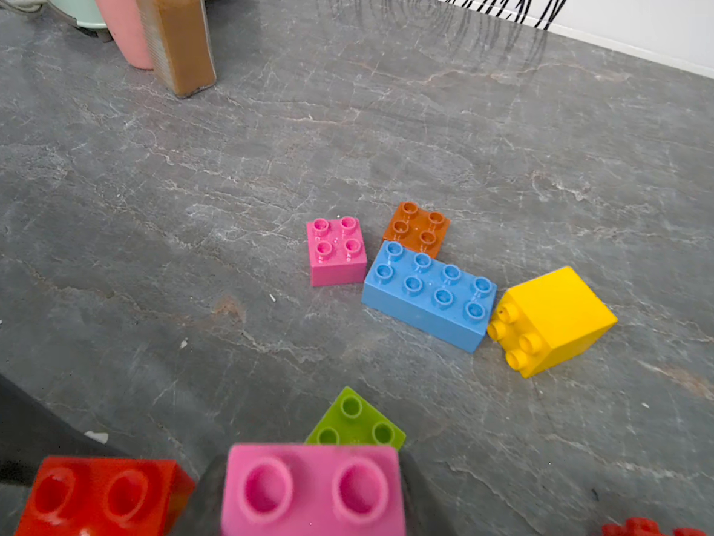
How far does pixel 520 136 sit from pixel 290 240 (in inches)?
8.06

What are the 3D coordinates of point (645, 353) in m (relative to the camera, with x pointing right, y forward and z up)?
(0.149, 0.235, -0.040)

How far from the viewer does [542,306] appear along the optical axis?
205 millimetres

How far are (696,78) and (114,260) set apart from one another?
20.17 inches

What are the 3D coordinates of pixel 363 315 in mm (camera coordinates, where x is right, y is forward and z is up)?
(2, 229, -24)

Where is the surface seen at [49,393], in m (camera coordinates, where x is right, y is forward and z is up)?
(-0.151, 0.186, -0.058)

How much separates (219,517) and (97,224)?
0.24 meters

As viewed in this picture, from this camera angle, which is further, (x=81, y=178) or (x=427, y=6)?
(x=427, y=6)

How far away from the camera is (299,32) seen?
41.1cm

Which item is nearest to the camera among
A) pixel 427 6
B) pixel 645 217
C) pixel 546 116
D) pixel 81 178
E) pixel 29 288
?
pixel 29 288

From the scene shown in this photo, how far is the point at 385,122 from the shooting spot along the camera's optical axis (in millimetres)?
332

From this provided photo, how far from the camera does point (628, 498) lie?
0.19m

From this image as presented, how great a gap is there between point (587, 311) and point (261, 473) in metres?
0.18

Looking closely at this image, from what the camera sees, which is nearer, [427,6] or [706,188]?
[706,188]

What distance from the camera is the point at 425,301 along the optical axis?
0.21 metres

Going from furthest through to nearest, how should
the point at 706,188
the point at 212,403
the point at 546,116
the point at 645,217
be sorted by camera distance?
the point at 546,116
the point at 706,188
the point at 645,217
the point at 212,403

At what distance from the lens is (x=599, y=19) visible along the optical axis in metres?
0.42

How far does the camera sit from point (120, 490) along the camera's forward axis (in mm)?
87

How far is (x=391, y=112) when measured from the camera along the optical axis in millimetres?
341

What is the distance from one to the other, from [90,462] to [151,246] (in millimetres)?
176

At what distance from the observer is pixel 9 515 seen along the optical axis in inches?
6.24

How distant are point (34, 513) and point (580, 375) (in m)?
0.23
